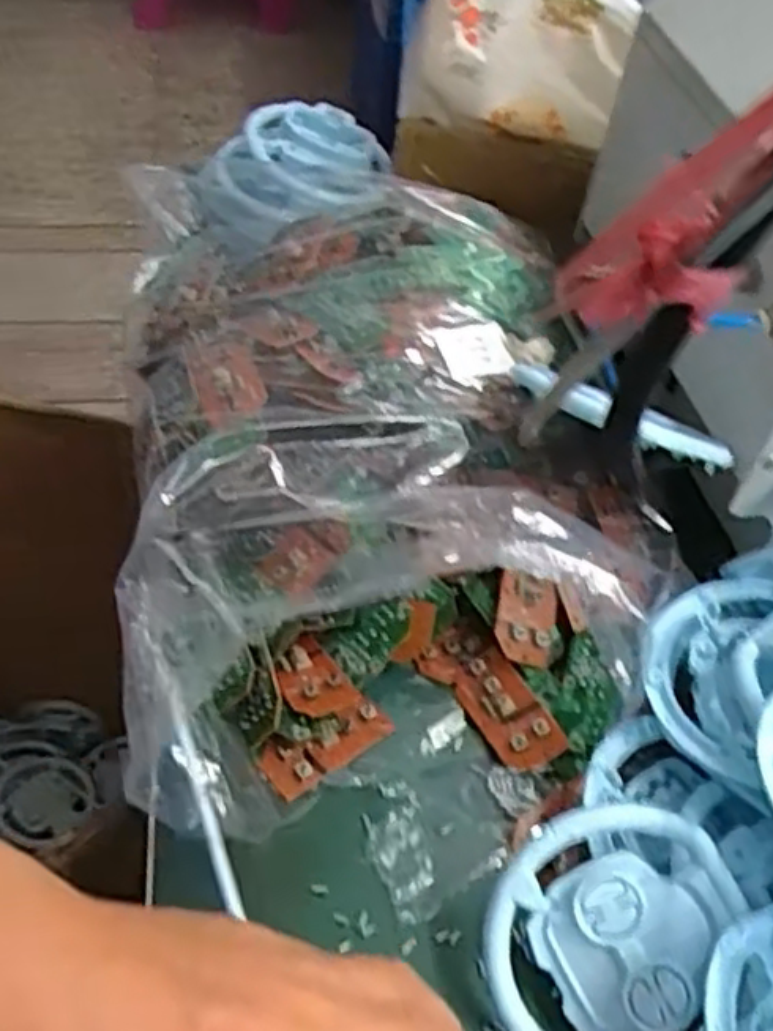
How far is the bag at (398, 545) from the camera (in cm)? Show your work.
Edge pixels: (376, 175), (376, 783)
Real size ≈ 30.6 cm
Size in the image = 783 − 175 = 608 px
Focal length ≈ 1020 px
Distance = focal length × real size / size in the image = 1020 × 30.6 / 608 = 51.3 cm
